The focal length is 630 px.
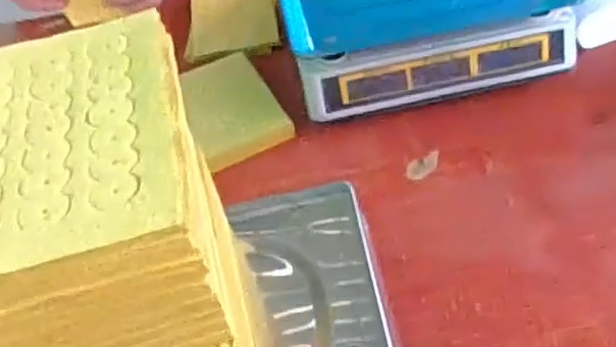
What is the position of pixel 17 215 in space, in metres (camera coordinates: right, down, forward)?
(-0.128, 0.018, 0.289)

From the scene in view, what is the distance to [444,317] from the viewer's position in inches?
21.58

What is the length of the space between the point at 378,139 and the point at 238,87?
0.173 meters

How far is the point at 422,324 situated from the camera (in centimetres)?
54.6

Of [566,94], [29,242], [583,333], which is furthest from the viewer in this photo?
[566,94]

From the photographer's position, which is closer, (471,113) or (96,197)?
(96,197)

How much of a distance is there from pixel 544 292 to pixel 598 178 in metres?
0.140

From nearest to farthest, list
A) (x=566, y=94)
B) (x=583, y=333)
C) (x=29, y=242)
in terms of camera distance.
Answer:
(x=29, y=242)
(x=583, y=333)
(x=566, y=94)

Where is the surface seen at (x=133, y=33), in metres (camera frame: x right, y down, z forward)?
(-0.099, -0.080, 0.361)

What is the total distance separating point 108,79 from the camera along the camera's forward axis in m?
0.341

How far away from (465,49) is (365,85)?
115mm

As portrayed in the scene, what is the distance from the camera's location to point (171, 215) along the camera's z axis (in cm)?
27.3

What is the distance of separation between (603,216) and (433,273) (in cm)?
16.7

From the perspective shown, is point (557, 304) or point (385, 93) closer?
point (557, 304)

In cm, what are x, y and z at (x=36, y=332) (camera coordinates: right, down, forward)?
(-12.1, 7.1, 29.5)

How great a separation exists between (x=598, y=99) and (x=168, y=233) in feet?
1.822

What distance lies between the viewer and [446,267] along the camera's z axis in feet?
1.917

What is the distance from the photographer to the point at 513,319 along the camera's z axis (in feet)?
1.746

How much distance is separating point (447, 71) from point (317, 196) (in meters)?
0.244

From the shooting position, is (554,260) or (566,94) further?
(566,94)

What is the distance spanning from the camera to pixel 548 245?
567 millimetres

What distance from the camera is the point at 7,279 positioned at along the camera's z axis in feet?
0.891

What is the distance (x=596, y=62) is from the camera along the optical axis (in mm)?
709
